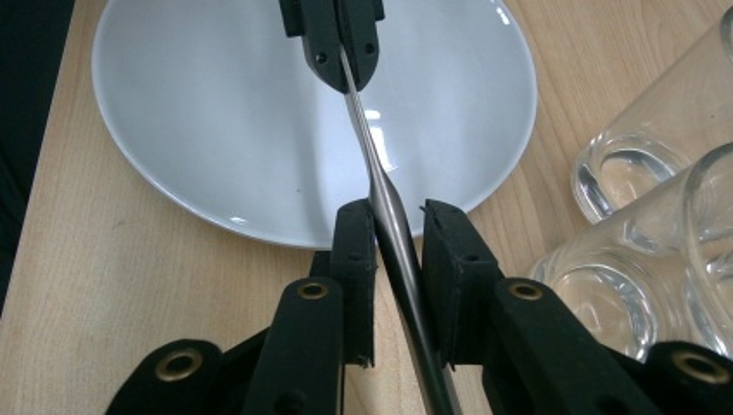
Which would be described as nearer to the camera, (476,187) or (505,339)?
(505,339)

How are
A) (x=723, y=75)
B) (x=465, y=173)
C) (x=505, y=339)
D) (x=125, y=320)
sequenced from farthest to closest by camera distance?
1. (x=465, y=173)
2. (x=125, y=320)
3. (x=723, y=75)
4. (x=505, y=339)

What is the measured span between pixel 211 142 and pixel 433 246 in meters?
0.12

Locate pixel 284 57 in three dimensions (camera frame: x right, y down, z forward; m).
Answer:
(-0.042, -0.077, 0.194)

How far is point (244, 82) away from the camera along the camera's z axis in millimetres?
185

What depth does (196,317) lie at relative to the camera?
0.469 feet

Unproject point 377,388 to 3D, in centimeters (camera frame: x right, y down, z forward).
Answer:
(0.5, 6.8, 14.1)

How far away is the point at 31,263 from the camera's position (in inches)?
5.62

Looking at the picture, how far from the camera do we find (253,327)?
14.4 centimetres

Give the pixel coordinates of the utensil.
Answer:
[391,227]

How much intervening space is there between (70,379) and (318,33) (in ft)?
0.48

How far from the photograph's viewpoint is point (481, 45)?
20.1 centimetres

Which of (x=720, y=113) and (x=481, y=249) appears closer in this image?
(x=481, y=249)

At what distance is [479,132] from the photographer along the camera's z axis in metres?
0.18

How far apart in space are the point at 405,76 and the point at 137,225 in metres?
0.14

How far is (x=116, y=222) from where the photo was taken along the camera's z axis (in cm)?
15.3

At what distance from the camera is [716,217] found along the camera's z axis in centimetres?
13.9

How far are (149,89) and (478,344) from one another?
0.17m
